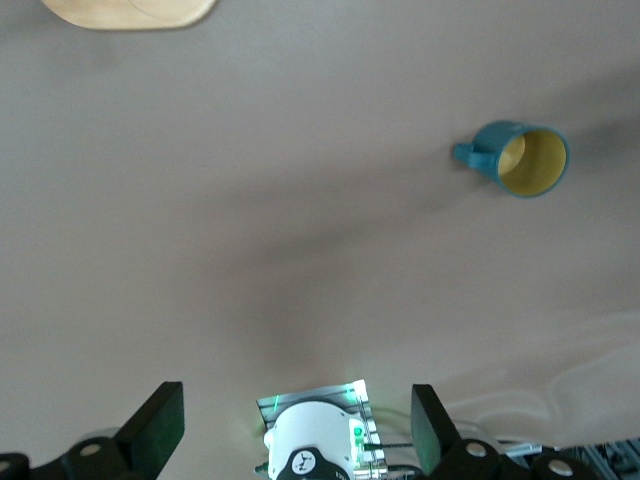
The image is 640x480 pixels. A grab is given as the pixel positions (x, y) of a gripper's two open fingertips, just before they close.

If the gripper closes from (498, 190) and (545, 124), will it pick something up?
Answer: Yes

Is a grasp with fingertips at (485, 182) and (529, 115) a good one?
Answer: Yes

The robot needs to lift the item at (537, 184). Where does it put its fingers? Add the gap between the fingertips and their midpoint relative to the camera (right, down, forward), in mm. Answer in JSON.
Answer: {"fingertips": [[496, 190], [534, 119]], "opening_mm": 90, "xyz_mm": [232, -107, 466]}

